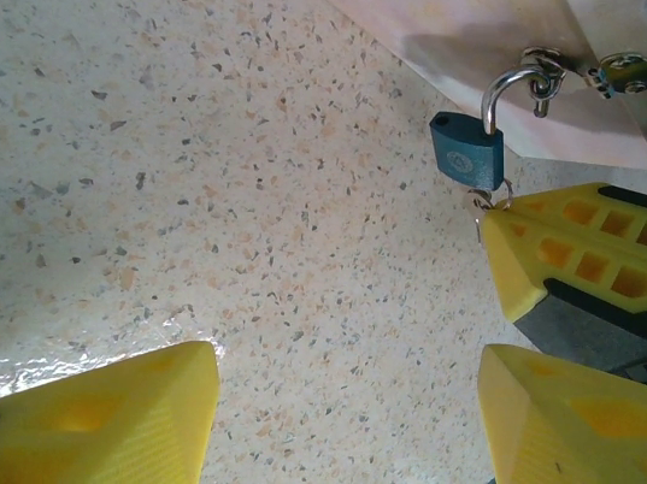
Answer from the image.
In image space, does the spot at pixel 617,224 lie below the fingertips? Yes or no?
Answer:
No
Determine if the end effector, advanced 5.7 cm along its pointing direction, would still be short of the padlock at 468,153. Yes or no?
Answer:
Yes
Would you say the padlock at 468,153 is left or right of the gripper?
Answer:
right
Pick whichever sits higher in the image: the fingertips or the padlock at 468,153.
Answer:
The padlock at 468,153
